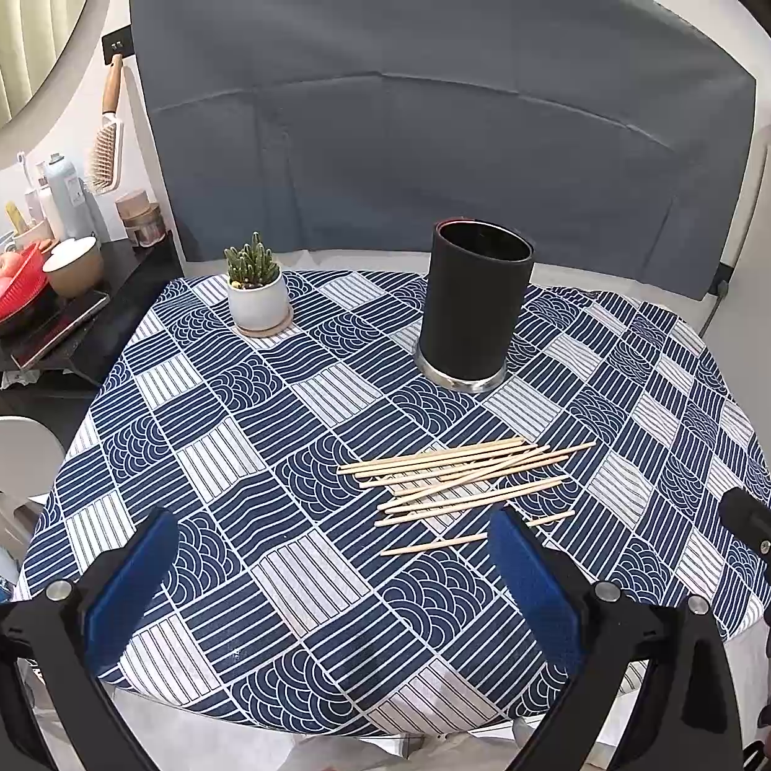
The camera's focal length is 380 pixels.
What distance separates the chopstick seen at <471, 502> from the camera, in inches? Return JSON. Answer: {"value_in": 12.7}
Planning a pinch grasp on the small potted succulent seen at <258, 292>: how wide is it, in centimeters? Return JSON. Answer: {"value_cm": 6.9}
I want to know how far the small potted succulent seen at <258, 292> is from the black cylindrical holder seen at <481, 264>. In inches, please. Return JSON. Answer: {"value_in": 10.2}
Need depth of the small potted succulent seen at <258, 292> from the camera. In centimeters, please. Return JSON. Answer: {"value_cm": 43.7}
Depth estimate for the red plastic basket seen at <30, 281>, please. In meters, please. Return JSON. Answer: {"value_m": 0.430}
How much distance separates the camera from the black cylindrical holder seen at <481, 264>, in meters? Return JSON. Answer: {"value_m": 0.305}
